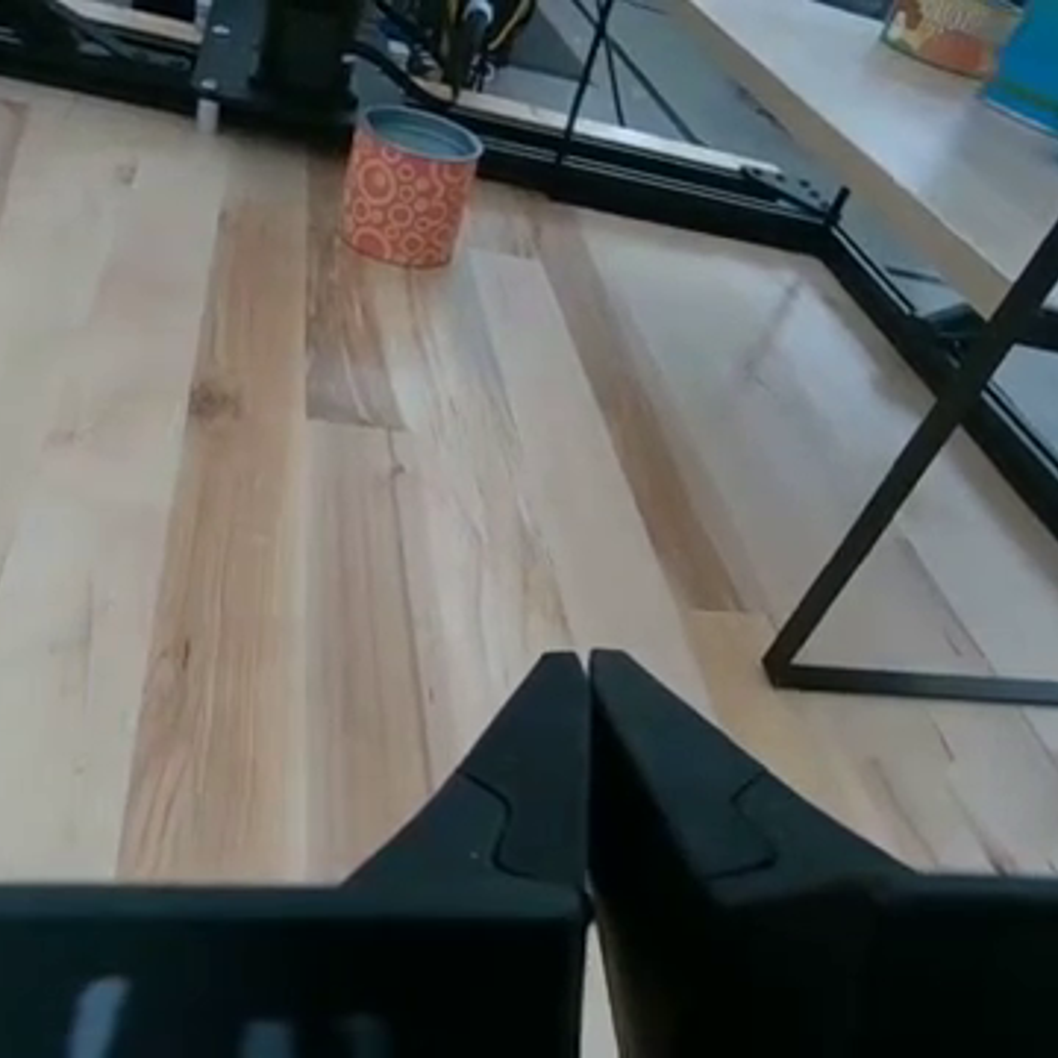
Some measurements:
The span of the orange can at (415,148) from edge to edge is 6.0 cm.
